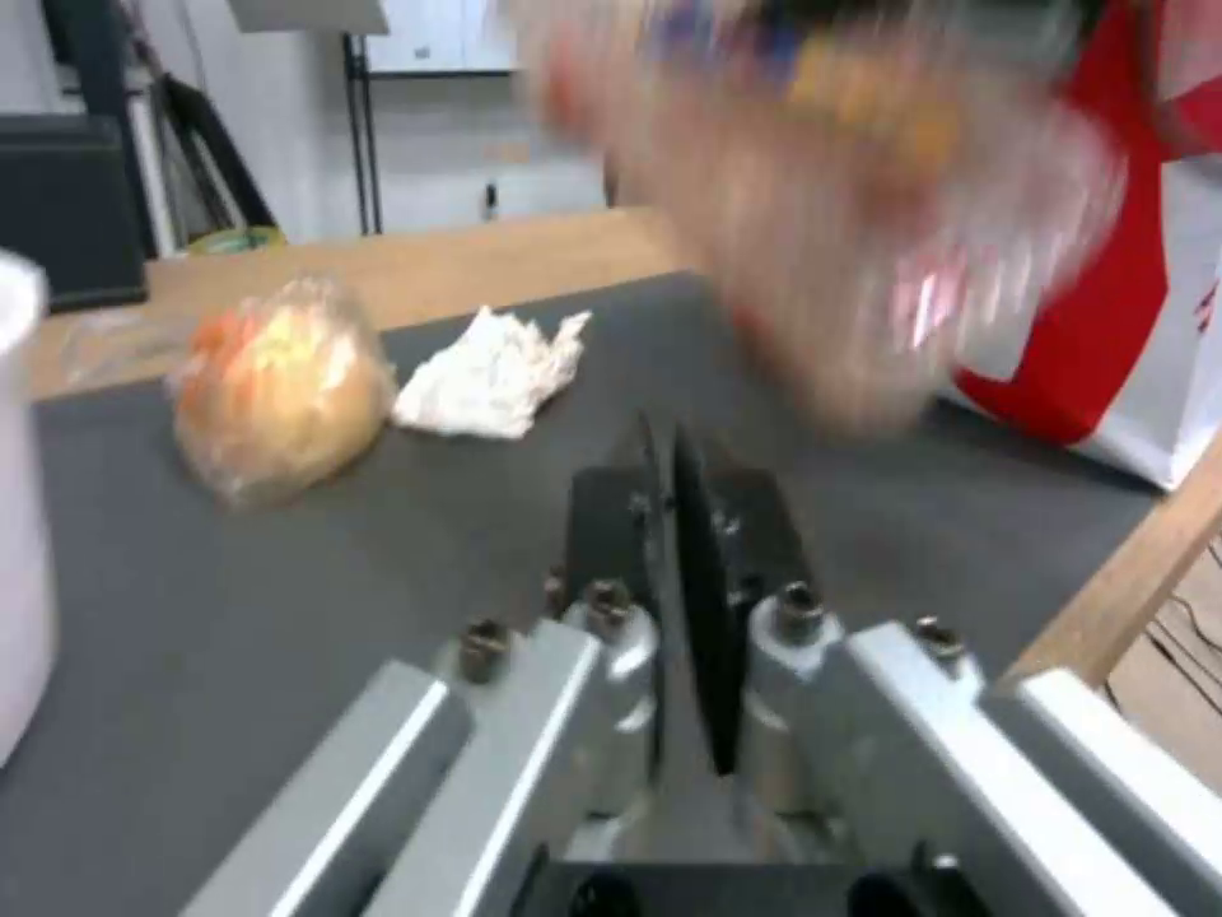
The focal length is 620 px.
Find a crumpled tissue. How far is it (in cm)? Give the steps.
Position in the image: (490, 369)
Opposite edges: (417, 368), (573, 377)
Span in the image = √((573 - 417)² + (377 - 368)²) = 156 px
Real span ≈ 9.4 cm
Depth = focal length · real span / span in the image = 620 · 9.4 / 156 = 37.4 cm
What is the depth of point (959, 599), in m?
0.256
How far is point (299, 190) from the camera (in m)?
2.552
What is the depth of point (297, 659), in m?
0.212
